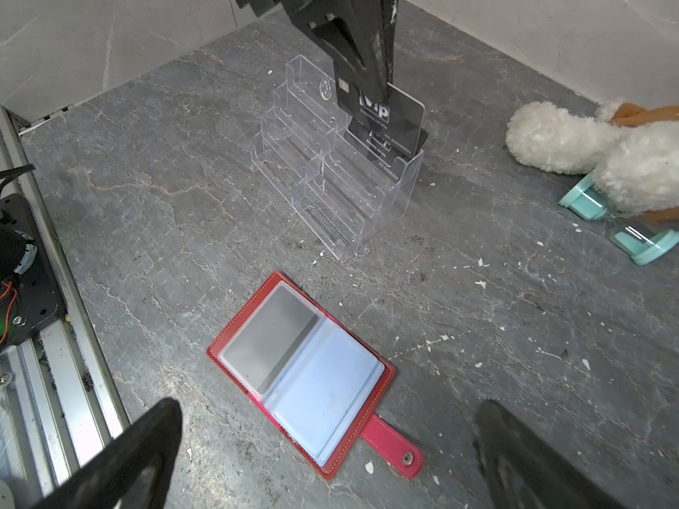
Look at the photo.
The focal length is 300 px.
How far apart are the fingertips and the card holder near (305, 372)? Answer in a sentence. The distance separating the card holder near (305, 372) from the fingertips is 8.0 inches.
From fingertips to the grey card near (272, 339), what's the distance? Answer in a sentence. The gap from the gripper tips to the grey card near (272, 339) is around 8.5 inches.
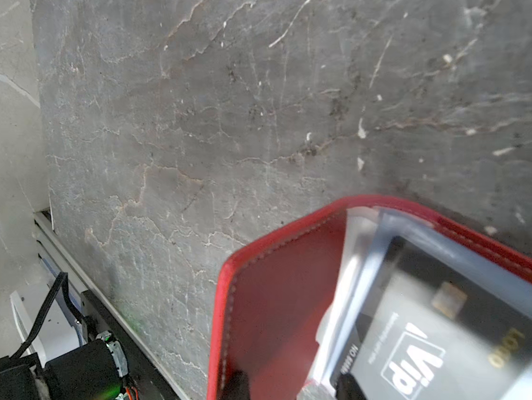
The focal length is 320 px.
How far apart are the fingertips and the sleeved credit card near (439, 364)? Answer in a sentence. The distance separating the sleeved credit card near (439, 364) from the fingertips is 2.5 inches.
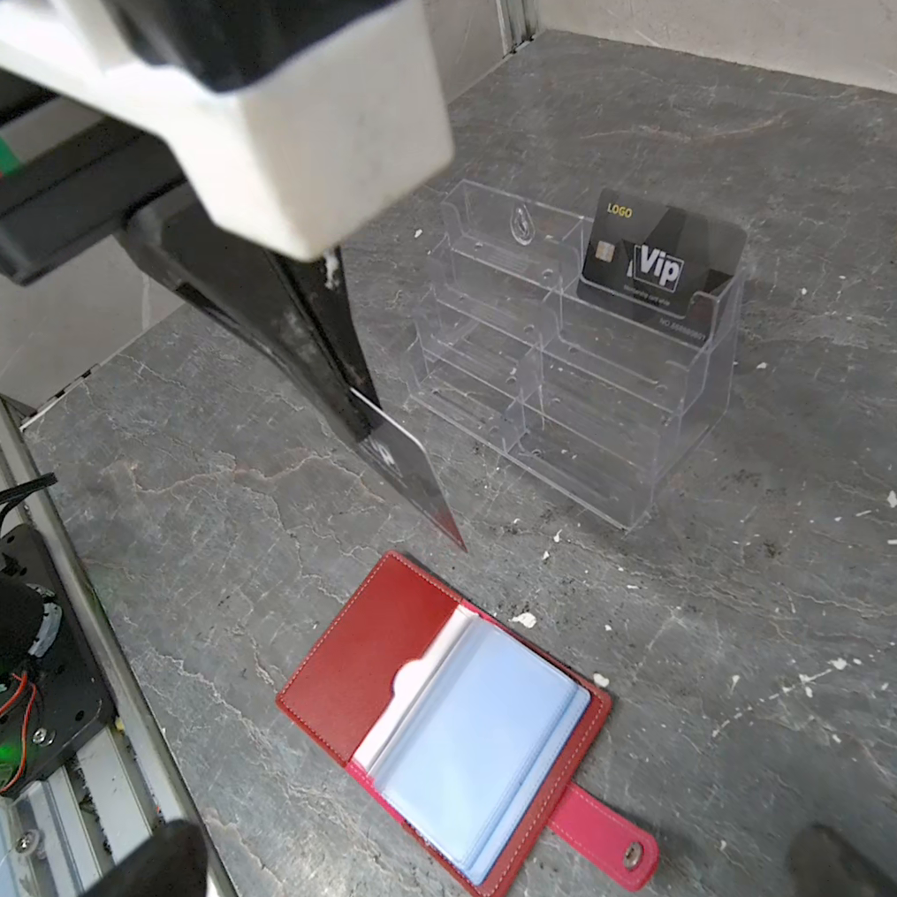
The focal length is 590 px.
How far apart are the fingertips and the Vip card near (661, 255)? Answer in a sentence. The distance separating the Vip card near (661, 255) from the fingertips is 11.6 inches.
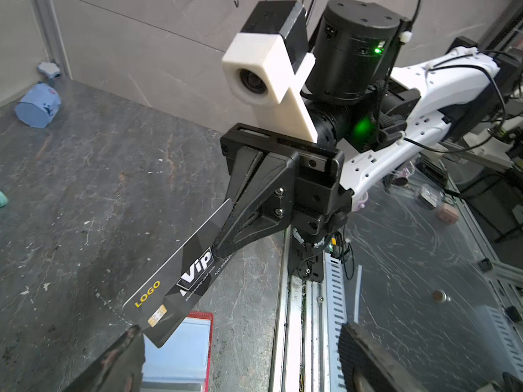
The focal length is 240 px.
How far apart are the fingertips and the black Vip card near (176, 281)? Answer in a sentence. The distance separating the black Vip card near (176, 281) from the fingertips is 2.4 inches.
